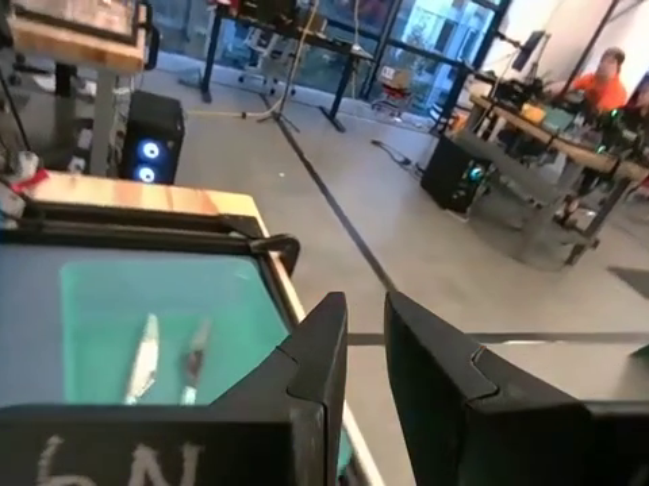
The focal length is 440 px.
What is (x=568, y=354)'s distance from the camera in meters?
2.240

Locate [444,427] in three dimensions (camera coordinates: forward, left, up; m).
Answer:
(0.070, -0.019, -0.030)

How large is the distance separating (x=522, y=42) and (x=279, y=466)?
15.360 ft

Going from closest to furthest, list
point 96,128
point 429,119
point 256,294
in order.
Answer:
point 256,294
point 96,128
point 429,119

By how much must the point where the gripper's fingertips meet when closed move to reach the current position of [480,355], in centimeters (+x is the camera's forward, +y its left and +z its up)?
(-3.6, -1.4, -0.1)

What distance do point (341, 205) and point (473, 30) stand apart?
10.167 feet

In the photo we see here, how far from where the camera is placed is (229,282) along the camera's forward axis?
0.501 metres

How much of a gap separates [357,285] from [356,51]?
3.109 m

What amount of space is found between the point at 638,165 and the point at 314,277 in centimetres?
230.4

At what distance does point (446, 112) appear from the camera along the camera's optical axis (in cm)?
514.7

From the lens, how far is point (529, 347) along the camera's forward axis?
2198 millimetres

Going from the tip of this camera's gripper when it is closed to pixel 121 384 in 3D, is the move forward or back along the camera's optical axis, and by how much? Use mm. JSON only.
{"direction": "forward", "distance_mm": 285}

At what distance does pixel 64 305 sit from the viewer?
38.6 cm

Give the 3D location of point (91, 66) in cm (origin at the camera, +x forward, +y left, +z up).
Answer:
(133.5, 70.8, 53.6)

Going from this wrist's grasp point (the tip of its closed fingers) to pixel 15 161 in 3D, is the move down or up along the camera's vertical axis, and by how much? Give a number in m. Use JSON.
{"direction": "up", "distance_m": 0.124}

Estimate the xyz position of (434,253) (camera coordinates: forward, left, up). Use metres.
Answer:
(2.788, -0.700, -0.064)

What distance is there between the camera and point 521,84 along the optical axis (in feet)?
11.397

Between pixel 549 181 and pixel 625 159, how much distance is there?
471 mm

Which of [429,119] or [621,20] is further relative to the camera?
[429,119]

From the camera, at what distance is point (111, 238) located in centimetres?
55.0

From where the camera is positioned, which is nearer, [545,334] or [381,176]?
[545,334]

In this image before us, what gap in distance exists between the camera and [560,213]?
11.092ft

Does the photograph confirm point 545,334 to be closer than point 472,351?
No

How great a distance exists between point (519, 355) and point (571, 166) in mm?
1495

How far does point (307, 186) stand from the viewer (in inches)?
121.51

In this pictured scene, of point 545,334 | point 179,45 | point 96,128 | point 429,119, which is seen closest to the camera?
point 96,128

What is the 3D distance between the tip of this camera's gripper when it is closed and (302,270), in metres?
2.087
